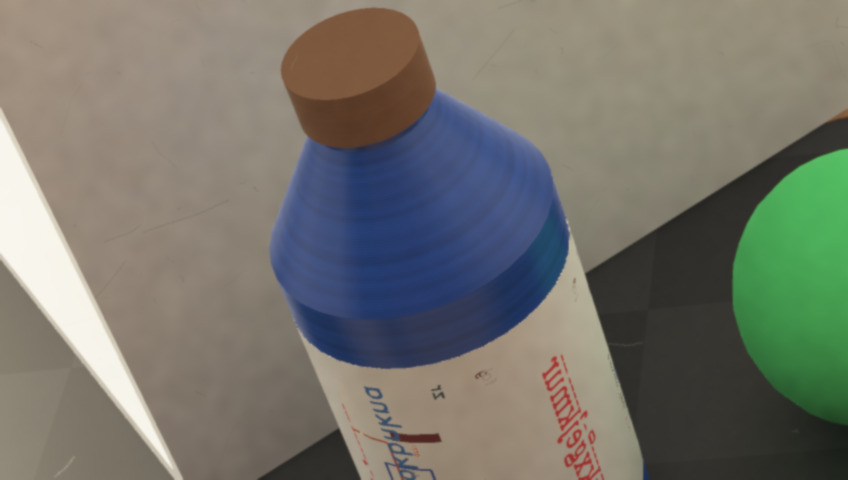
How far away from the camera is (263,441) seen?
662 millimetres

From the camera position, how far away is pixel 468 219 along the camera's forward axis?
53.9 centimetres

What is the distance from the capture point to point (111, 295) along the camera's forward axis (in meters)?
0.616

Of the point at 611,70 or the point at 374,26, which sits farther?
the point at 611,70

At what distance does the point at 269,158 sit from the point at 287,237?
6.9cm

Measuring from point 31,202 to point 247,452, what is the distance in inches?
5.77

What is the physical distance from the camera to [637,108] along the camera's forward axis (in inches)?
26.50

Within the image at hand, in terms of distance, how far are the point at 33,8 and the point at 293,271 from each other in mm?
84

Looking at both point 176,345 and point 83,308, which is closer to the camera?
point 176,345

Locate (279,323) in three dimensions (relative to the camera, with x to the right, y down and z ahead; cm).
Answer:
(-3.6, 2.1, 64.6)

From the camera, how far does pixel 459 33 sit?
0.632 metres

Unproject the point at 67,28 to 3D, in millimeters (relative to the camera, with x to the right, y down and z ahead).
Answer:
(-80, -47, 575)

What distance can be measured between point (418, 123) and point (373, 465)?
0.290ft

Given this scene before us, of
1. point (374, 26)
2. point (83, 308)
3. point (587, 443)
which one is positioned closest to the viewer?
point (374, 26)

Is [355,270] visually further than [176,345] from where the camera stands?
No

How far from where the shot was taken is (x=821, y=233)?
0.584m

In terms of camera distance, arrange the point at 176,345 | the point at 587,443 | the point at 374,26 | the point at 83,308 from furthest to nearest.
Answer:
the point at 83,308 > the point at 176,345 > the point at 587,443 > the point at 374,26

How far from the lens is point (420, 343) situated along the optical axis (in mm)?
544

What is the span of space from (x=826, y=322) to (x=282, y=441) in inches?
6.15

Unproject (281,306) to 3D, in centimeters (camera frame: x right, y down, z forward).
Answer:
(-3.6, 1.7, 64.4)

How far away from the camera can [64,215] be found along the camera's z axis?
1.964 feet

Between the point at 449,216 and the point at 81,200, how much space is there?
0.105 metres

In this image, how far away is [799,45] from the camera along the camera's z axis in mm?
692
